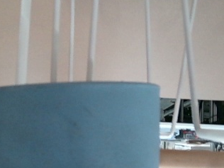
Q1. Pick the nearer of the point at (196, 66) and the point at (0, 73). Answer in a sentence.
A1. In this photo, of the point at (196, 66) and the point at (0, 73), the one closer to the camera is the point at (196, 66).

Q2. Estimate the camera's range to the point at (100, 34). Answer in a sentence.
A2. In camera coordinates, the point at (100, 34) has a depth of 41.9 centimeters.

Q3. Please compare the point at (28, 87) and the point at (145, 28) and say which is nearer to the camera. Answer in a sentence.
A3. Between the point at (145, 28) and the point at (28, 87), the nearer to the camera turns out to be the point at (28, 87).

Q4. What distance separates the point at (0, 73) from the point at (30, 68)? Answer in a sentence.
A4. distance from the point at (0, 73) to the point at (30, 68) is roughly 9.3 centimeters

